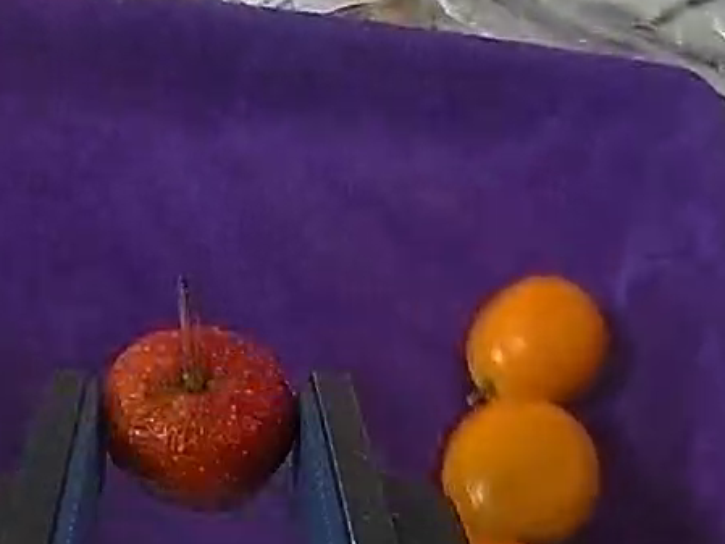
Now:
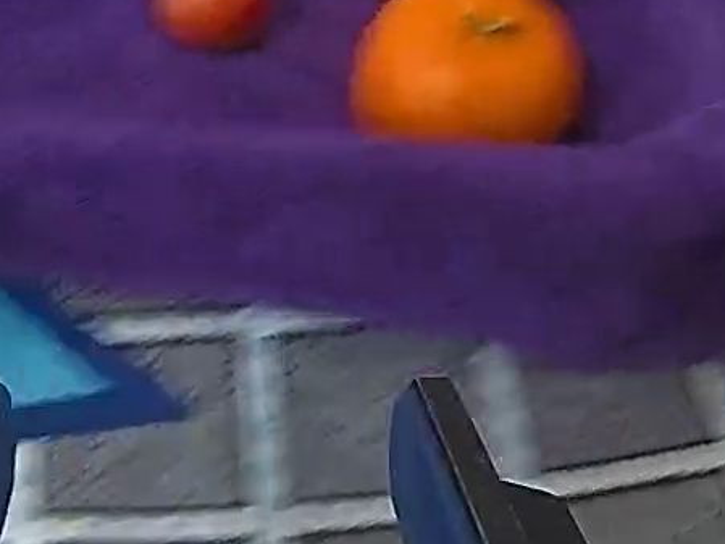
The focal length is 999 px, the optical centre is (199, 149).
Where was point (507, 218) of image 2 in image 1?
out of view
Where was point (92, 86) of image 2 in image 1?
out of view
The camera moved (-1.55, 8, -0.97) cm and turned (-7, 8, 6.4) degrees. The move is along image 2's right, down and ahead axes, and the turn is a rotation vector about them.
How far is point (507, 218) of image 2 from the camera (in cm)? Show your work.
Match in image 1: out of view, so can't triangulate
Depth by eye: about 15.8 cm
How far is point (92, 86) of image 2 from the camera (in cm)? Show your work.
Match in image 1: out of view, so can't triangulate
Depth by eye: about 21.8 cm
